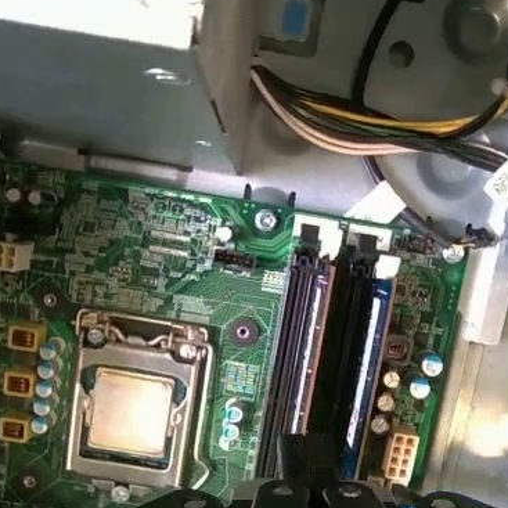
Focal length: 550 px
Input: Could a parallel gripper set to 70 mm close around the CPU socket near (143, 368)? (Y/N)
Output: Y.
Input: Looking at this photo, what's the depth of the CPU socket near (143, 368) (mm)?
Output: 208 mm.
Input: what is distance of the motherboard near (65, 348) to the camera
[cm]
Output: 21.1 cm.
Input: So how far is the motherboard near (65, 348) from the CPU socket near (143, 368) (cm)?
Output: 3.2 cm.
